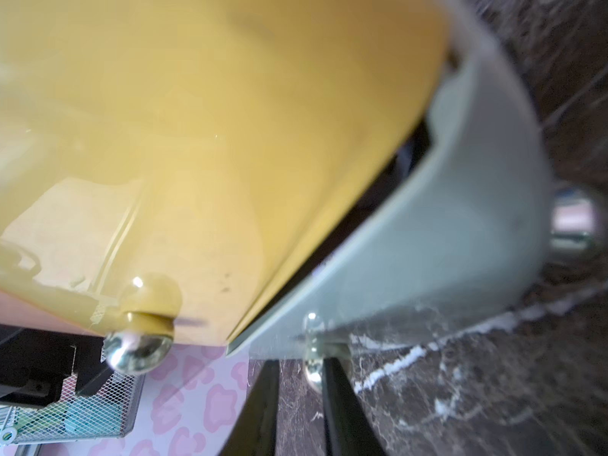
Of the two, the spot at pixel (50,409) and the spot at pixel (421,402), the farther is the spot at pixel (50,409).
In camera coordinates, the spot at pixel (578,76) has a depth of 3.8 in.
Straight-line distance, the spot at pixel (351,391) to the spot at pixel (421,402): 3.5 in.
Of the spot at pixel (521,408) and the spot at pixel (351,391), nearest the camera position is the spot at pixel (351,391).
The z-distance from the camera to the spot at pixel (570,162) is 3.7 in.
